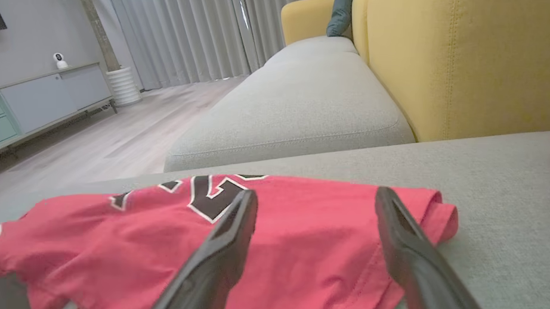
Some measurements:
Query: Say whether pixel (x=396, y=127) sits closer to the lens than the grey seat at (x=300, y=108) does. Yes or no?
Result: Yes
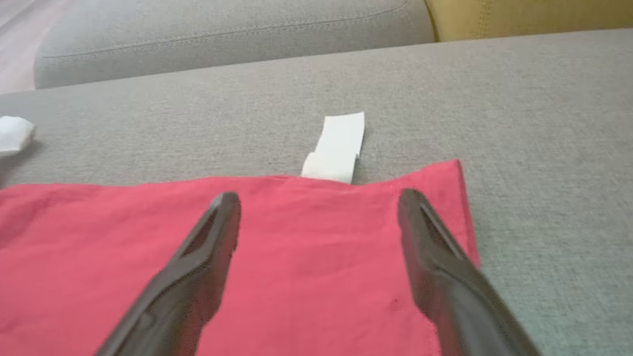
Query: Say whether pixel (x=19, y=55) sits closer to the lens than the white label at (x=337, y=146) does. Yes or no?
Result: No
